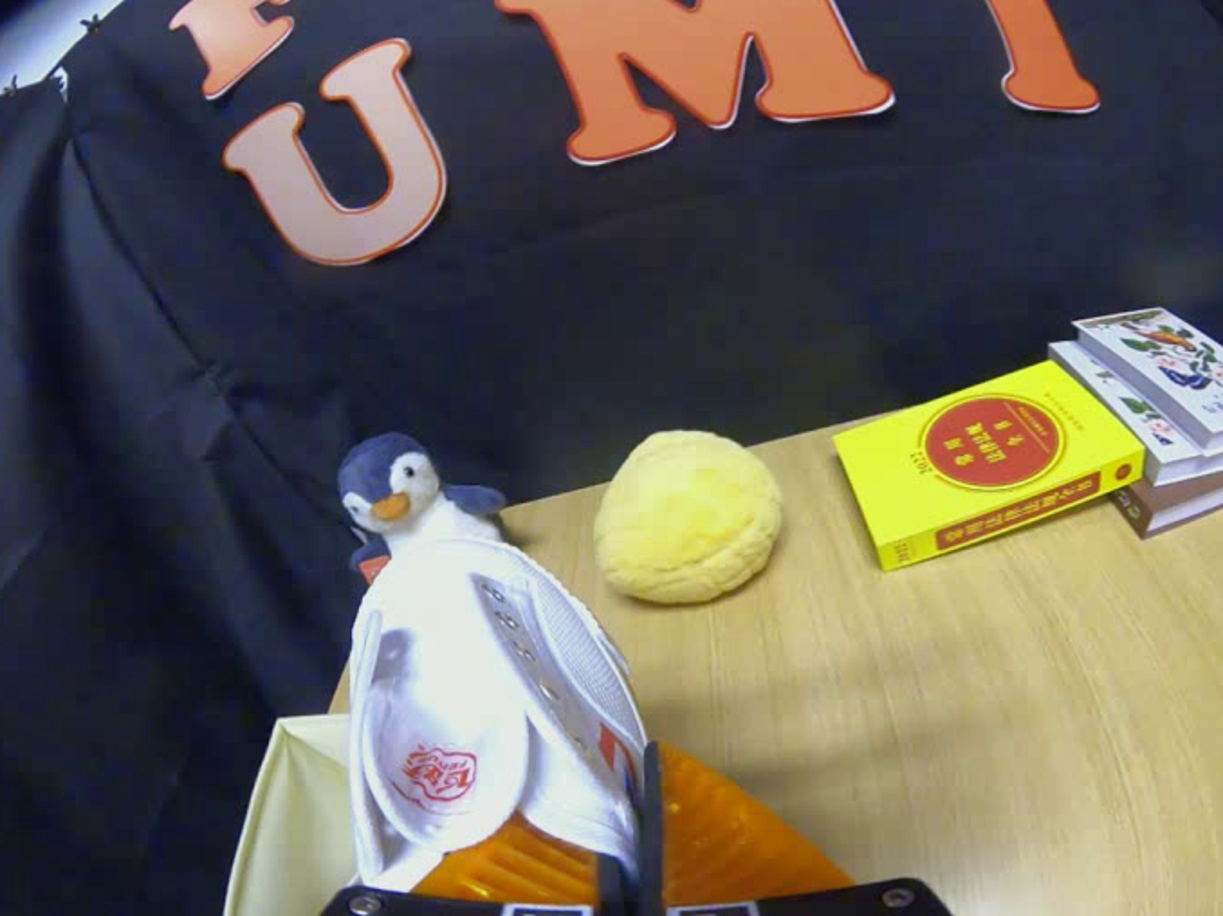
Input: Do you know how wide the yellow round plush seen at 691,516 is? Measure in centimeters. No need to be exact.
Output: Just about 15 cm.
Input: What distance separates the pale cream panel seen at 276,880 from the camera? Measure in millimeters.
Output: Approximately 253 mm.
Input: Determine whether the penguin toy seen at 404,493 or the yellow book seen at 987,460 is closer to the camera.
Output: The yellow book is nearer the lens.
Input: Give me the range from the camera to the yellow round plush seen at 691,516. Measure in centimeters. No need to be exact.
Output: It's about 46 cm away.
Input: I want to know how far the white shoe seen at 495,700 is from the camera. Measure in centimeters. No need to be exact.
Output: The camera is 13 cm from the white shoe seen at 495,700.
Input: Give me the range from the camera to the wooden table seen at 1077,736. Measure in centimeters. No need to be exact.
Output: It's about 28 cm away.
